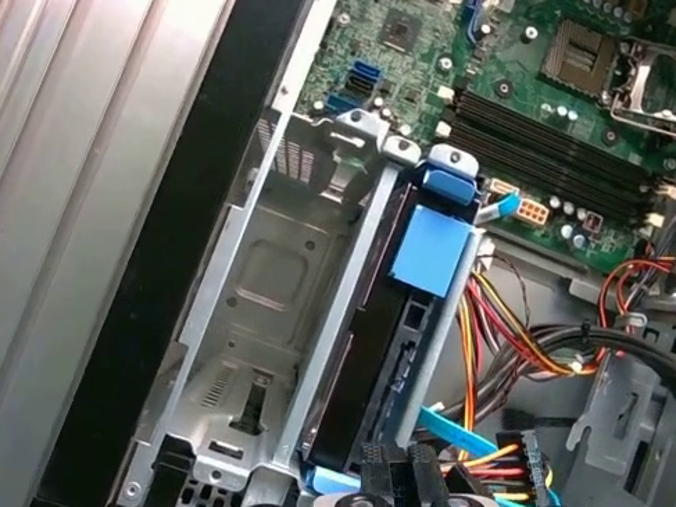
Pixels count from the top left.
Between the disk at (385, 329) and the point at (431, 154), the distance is 6.1 centimetres.
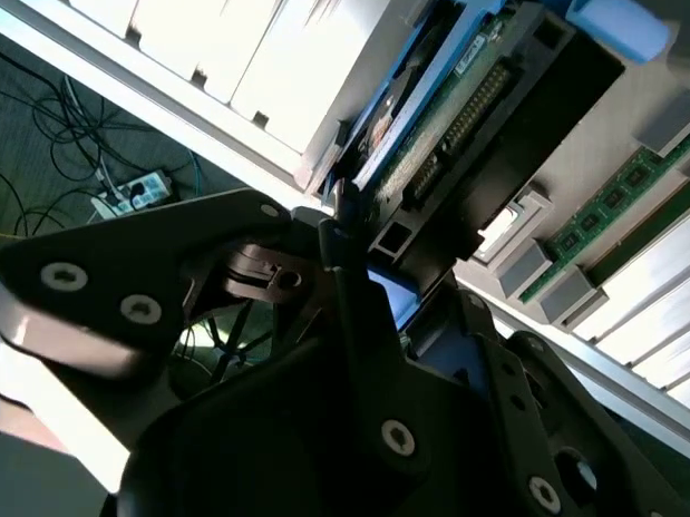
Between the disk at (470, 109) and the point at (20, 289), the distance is 9.9 centimetres.
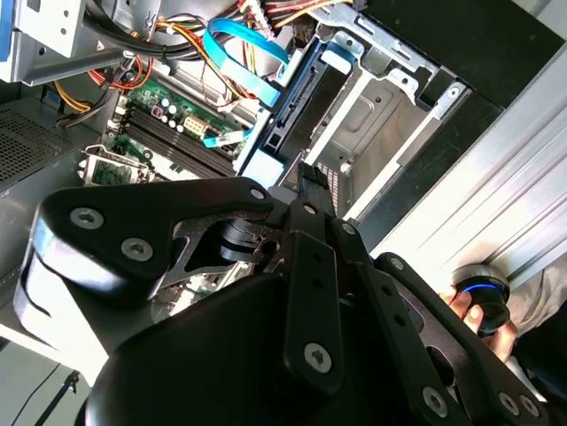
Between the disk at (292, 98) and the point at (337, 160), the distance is 18.0 centimetres.
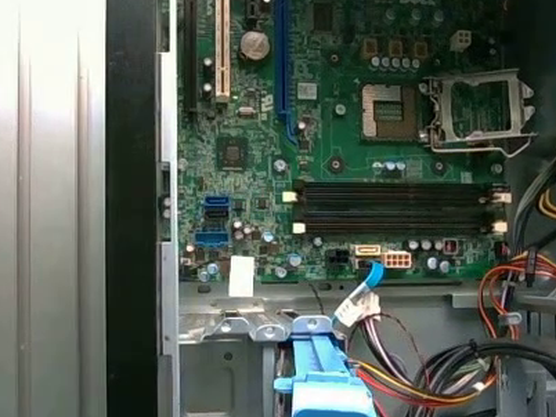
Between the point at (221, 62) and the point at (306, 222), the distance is 12.0 centimetres.
